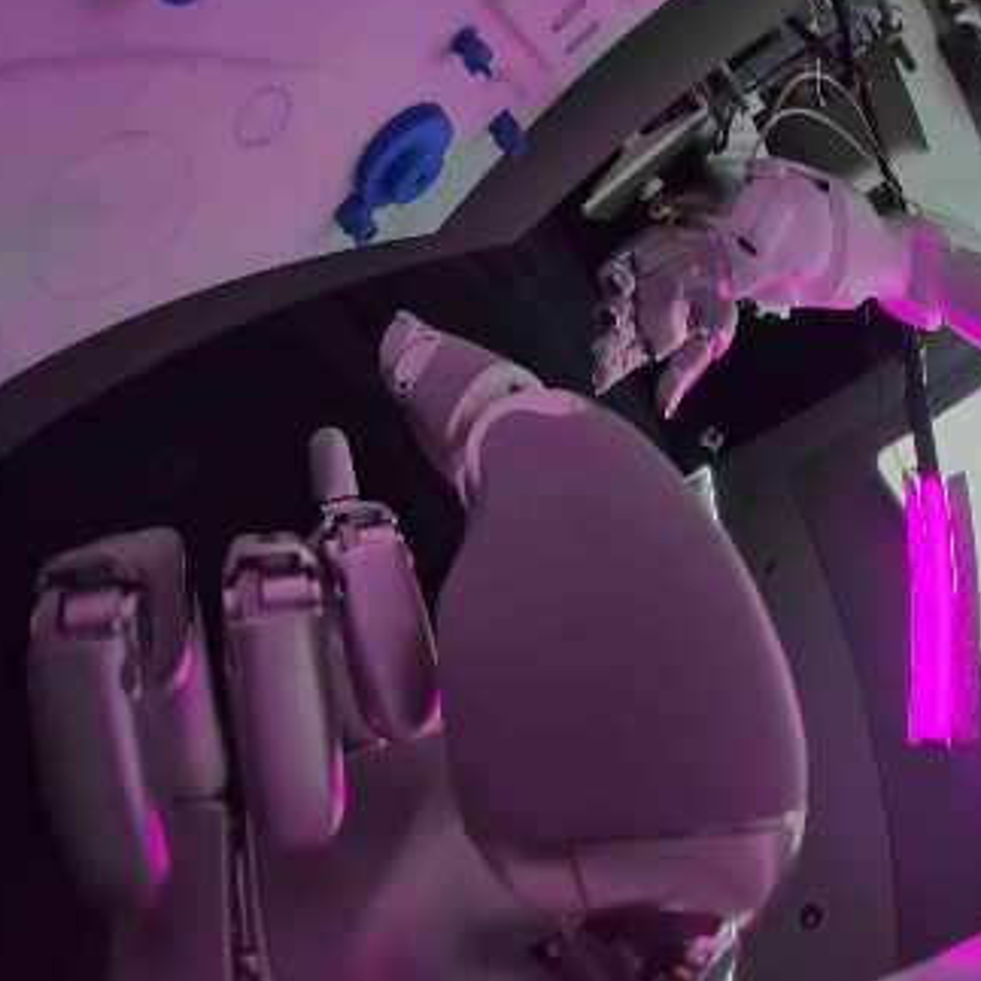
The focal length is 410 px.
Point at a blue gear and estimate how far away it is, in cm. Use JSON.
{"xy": [399, 159], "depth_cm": 19.0}
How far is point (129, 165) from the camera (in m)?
0.09
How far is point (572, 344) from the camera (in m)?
1.89
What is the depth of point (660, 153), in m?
1.32
